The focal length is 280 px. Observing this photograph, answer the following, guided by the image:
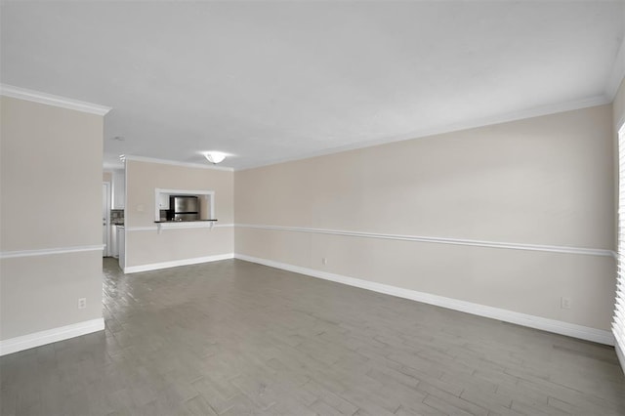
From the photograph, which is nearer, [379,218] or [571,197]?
[571,197]

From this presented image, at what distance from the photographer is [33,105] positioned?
2.79 meters

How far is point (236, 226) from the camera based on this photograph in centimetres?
775

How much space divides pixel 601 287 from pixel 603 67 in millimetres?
2151

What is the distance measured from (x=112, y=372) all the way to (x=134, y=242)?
4.28 m

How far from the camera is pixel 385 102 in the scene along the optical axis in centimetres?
301

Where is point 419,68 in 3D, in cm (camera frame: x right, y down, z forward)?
(87, -114, 228)

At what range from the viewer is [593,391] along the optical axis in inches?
83.7

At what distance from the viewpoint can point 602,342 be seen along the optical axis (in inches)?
112

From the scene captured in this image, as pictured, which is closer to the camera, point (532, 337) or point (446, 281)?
point (532, 337)

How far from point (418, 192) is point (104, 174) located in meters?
8.55

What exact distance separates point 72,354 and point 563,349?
4748 mm

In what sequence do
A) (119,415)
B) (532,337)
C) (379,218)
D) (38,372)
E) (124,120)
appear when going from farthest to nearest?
1. (379,218)
2. (124,120)
3. (532,337)
4. (38,372)
5. (119,415)

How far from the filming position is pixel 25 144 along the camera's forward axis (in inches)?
109

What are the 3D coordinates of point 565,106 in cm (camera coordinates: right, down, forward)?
(276, -110, 304)

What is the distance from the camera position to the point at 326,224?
18.2 feet

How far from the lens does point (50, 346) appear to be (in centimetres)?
280

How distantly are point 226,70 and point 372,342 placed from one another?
2921mm

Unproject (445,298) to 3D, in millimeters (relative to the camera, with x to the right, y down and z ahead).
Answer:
(1871, 1268, 3920)

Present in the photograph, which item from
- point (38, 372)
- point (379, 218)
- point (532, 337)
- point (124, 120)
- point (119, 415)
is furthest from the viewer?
point (379, 218)

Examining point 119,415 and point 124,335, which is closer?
point 119,415

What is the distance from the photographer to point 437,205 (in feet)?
13.3

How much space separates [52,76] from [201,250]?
207 inches
